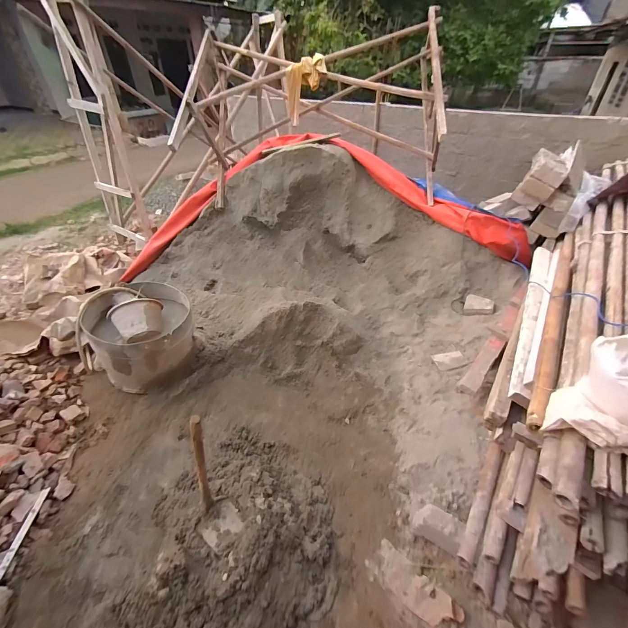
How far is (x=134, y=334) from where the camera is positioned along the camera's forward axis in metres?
1.791

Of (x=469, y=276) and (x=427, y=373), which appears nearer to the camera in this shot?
(x=427, y=373)

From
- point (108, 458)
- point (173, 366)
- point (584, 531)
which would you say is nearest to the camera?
point (584, 531)

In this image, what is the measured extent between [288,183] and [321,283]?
0.895m

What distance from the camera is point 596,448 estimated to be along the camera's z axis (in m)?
0.857

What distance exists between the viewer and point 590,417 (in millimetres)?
839

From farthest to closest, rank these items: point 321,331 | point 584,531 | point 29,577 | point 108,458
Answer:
1. point 321,331
2. point 108,458
3. point 29,577
4. point 584,531

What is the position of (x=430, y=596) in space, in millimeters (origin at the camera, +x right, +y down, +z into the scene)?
(422, 1021, 1158)

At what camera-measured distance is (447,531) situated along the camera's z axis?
3.815ft

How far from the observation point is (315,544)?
1282 mm

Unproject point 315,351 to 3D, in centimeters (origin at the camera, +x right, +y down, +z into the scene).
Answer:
(0.7, 24.5, 211.3)

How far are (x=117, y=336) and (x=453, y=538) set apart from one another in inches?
79.28

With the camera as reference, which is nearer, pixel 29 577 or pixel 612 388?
pixel 612 388

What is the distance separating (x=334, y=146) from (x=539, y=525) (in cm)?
265.8

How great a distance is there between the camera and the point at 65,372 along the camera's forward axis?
1.996 m

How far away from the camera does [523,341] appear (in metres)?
1.488

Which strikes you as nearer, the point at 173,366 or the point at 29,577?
the point at 29,577

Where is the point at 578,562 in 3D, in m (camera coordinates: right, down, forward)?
(0.811, 0.760, 0.983)

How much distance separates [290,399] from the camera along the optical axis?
1901 mm

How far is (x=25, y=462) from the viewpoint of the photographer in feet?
4.825

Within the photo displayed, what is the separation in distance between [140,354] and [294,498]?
1087 mm

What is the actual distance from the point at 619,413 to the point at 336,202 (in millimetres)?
2385

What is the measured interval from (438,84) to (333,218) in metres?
1.186
